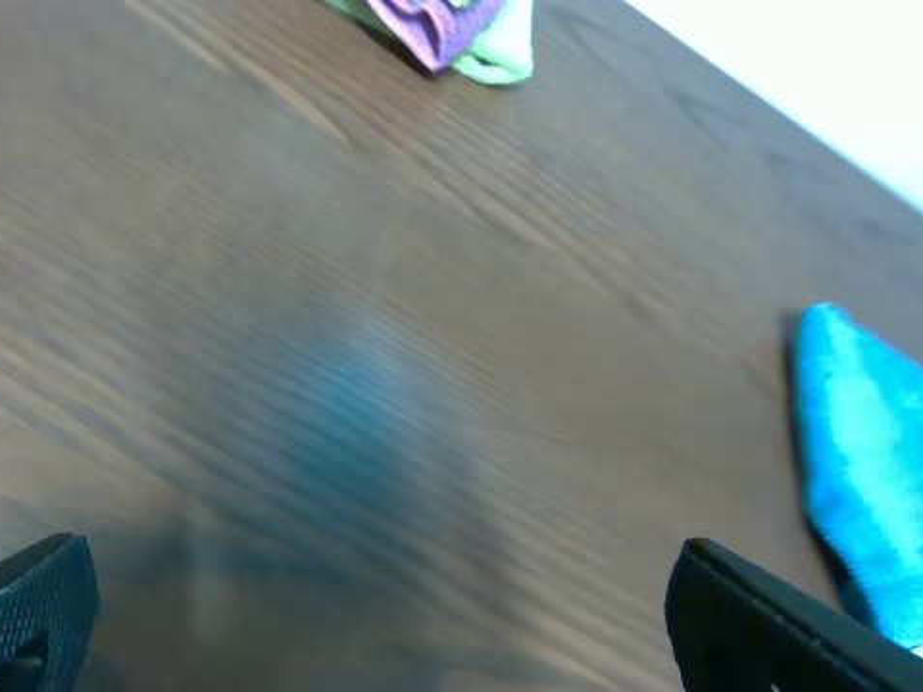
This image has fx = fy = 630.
- the cloth at pixel 891,421 left/right from fingers: 0.279 metres to the right
- fingers to the cloth at pixel 891,421 forward along the approach axis: 0.212 metres
